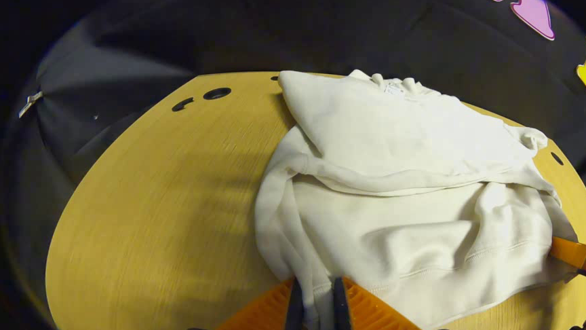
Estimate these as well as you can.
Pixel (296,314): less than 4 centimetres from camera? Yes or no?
no
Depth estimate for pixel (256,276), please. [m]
about 0.138 metres
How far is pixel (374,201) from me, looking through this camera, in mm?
about 177 millimetres
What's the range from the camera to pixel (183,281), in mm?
about 133 millimetres
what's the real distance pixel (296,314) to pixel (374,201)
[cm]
about 12.8 centimetres
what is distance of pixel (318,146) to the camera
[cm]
about 21.7 centimetres
